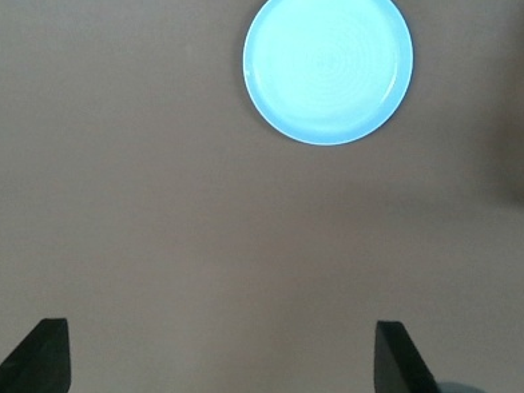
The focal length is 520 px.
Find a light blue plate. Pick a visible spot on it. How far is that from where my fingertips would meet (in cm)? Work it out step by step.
Where the fingertips would meet: at (221, 350), depth ≈ 16.4 cm
Light blue plate: at (328, 47), depth ≈ 58.0 cm
Ahead = object depth - fingertip depth = 58.0 - 16.4 = 41.6 cm
Right of the fingertips ≈ 9.3 cm
Down from the fingertips ≈ -18.2 cm
Total distance = sqrt(ahead^2 + right^2 + down^2) = sqrt(41.6^2 + 9.3^2 + (-18.2)^2) = 46.3 cm
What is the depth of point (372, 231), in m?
0.627
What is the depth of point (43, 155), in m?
0.634
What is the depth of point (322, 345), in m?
0.662
